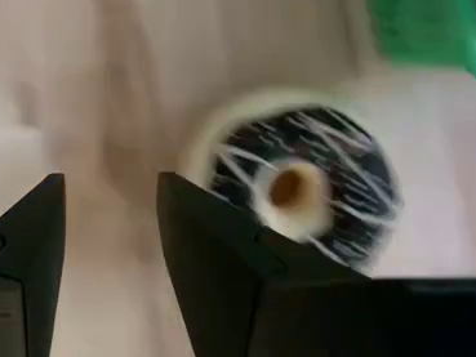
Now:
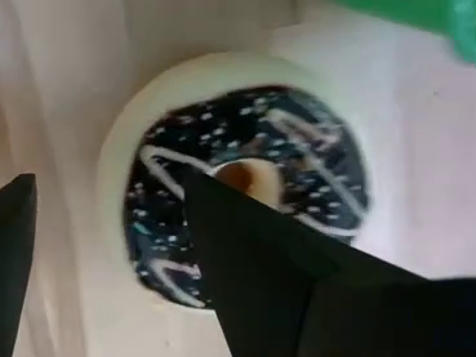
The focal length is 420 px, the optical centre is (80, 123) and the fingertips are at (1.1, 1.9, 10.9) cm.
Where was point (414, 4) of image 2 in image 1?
[441, 47]
